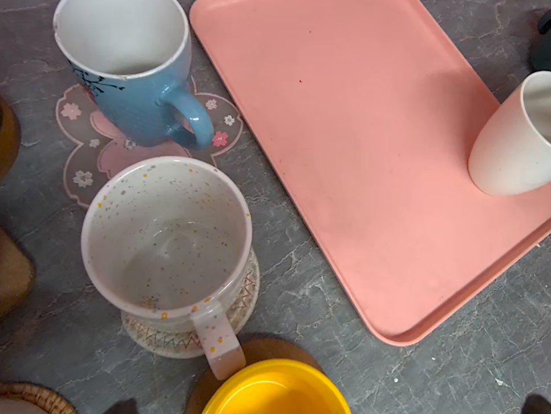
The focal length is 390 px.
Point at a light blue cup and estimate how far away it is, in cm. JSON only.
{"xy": [129, 61], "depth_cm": 31.2}
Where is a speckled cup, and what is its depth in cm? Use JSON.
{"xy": [165, 240], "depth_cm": 29.8}
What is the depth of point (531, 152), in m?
0.334
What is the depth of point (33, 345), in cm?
26.7
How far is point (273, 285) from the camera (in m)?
0.321
